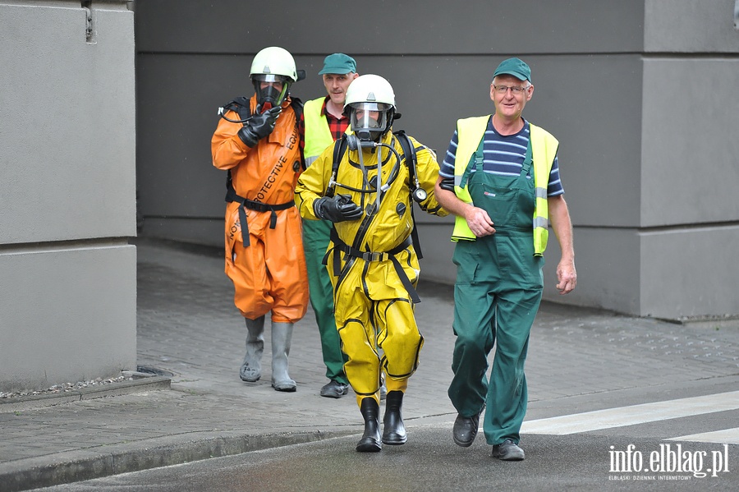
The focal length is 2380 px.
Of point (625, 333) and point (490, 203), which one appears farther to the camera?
point (625, 333)

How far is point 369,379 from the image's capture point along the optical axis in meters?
13.4

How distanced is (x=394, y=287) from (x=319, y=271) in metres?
3.43

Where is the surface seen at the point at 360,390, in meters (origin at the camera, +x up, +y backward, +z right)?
(-0.82, -13.43, -0.05)

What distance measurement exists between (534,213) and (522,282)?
1.24 ft

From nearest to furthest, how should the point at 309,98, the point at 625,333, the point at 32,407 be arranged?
1. the point at 32,407
2. the point at 625,333
3. the point at 309,98

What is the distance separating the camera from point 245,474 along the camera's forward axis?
1243 cm

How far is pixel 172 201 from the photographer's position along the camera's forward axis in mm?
30000

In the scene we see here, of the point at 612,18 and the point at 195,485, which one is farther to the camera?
the point at 612,18

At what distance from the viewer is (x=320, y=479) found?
39.6ft

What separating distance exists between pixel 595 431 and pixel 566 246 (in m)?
2.11

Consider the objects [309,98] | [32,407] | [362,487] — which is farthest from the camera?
[309,98]

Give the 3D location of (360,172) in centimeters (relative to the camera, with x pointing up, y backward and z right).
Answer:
(42, -1355, -5)

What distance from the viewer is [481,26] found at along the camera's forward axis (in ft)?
84.5

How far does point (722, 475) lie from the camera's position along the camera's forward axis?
1202cm

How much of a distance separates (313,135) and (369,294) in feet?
11.5

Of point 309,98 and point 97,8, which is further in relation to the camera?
point 309,98

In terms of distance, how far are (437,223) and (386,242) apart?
13.6 meters

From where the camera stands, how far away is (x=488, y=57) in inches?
1017

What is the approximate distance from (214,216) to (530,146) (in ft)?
56.0

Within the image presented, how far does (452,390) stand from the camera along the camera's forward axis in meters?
13.2

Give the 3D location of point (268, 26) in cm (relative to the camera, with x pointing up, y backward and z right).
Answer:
(258, -2798, -119)

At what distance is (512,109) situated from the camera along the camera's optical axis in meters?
12.9
